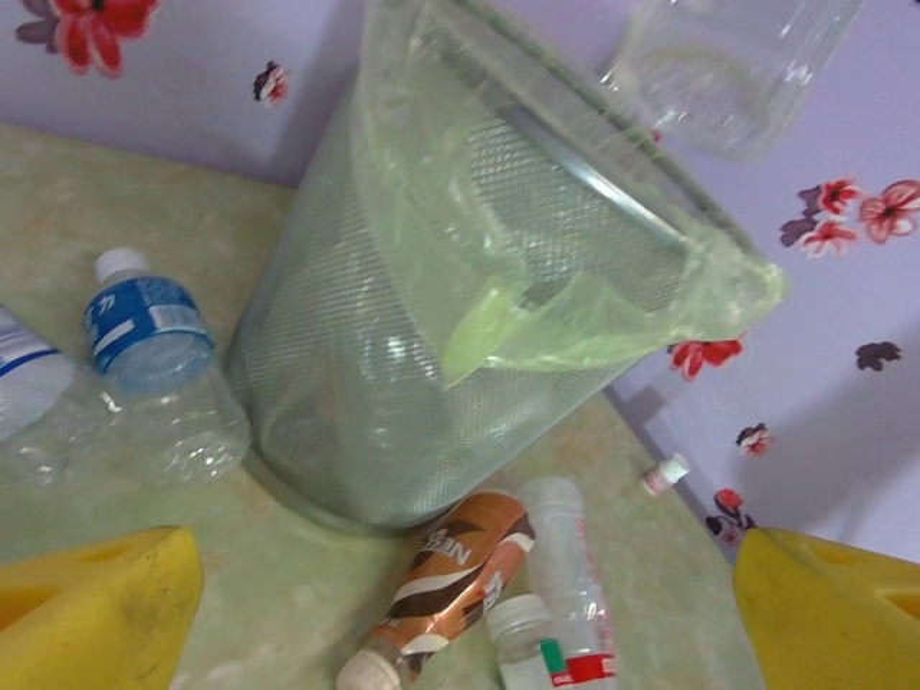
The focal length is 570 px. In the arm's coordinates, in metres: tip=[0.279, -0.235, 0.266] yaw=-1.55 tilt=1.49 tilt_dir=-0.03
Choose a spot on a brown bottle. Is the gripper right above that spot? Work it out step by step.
Brown bottle: pixel (453, 582)
Where the gripper would land: below the picture
Offset right in the picture ~ 0.125 m
Offset up in the picture ~ 0.136 m
Picture right, in the arm's axes = (cos(yaw), sin(yaw)) = (cos(-1.55), sin(-1.55)) = (0.021, -1.000)
Picture up, in the arm's axes = (-sin(yaw), cos(yaw)) = (1.000, 0.021)
Move = offset right * picture right + offset up * picture up = 0.125 * (0.021, -1.000) + 0.136 * (1.000, 0.021) = (0.139, -0.122) m
Goal = tip + move = (0.279, -0.235) + (0.139, -0.122) = (0.418, -0.357) m
Distance to move = sqrt(0.139**2 + (-0.122)**2) = 0.185 m
Lined up (within 0.02 m)? 0.185 >= 0.02, so no
